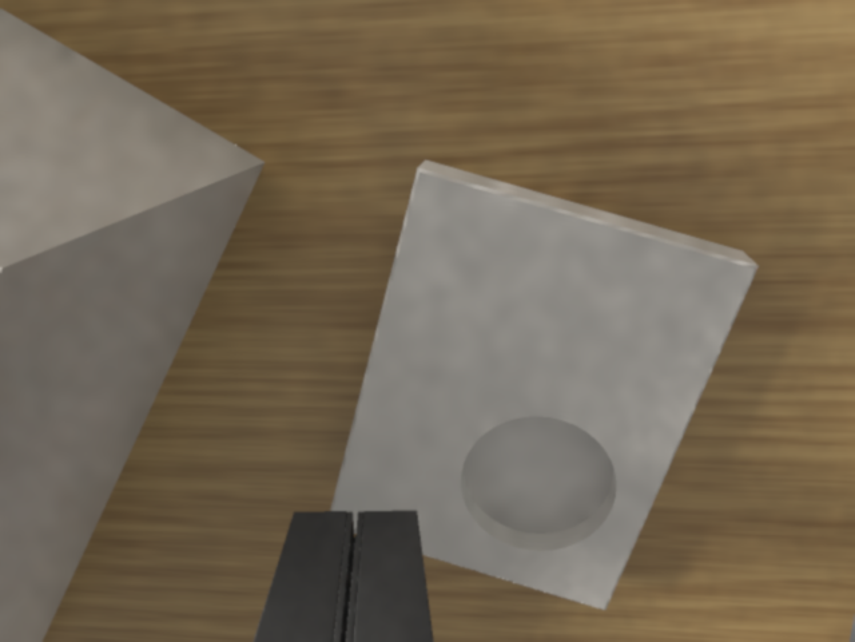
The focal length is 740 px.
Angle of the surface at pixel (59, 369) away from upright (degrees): 0
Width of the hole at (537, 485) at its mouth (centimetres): 2.7
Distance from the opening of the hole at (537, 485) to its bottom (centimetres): 0.5
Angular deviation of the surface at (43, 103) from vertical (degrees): 0
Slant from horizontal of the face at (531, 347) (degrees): 0
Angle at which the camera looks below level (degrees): 69
